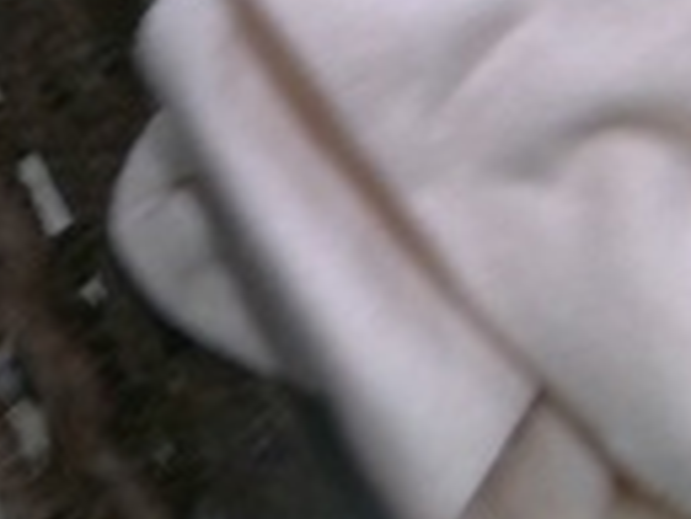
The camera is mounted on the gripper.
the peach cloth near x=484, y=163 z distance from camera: 16.9 cm
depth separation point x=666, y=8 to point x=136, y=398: 4.1 cm
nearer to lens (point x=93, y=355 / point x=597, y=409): point x=597, y=409
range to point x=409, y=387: 17.2 cm
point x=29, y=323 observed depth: 15.7 cm
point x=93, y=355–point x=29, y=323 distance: 4.4 cm
